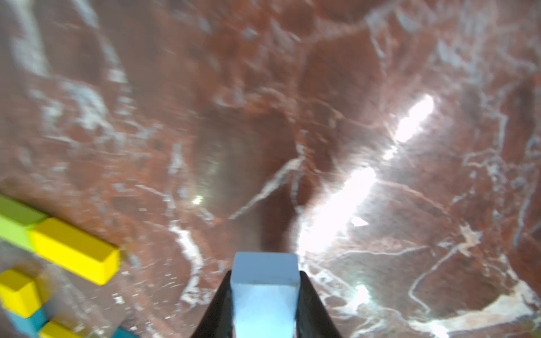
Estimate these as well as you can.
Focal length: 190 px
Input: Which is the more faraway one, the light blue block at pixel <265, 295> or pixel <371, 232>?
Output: pixel <371, 232>
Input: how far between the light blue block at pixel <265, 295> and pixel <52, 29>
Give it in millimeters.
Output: ~153 mm
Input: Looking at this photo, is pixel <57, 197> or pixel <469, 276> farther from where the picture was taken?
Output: pixel <57, 197>
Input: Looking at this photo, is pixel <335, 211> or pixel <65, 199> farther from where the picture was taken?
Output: pixel <65, 199>
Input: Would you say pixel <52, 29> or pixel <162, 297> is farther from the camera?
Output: pixel <162, 297>
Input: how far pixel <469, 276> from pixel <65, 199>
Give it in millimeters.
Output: ~267 mm
